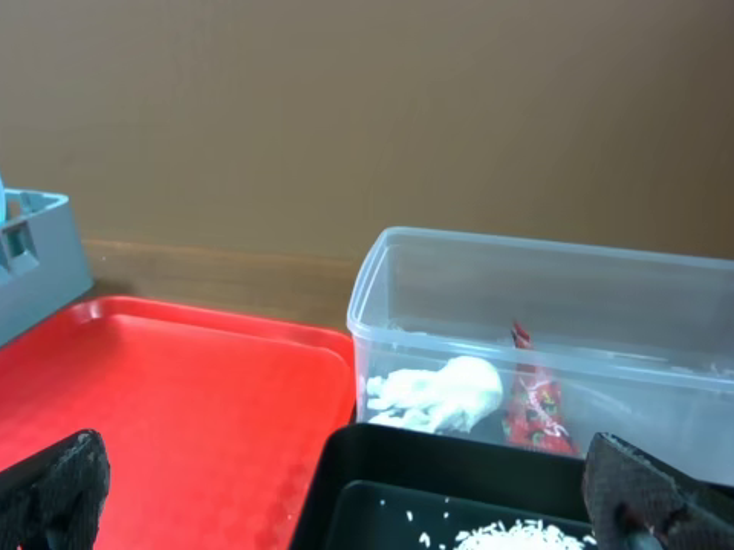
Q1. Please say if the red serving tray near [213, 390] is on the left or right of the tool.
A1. Left.

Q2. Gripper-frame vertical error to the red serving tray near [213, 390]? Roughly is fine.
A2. 18 centimeters down.

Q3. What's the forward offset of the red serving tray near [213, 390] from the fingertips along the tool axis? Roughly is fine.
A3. 25 centimeters.

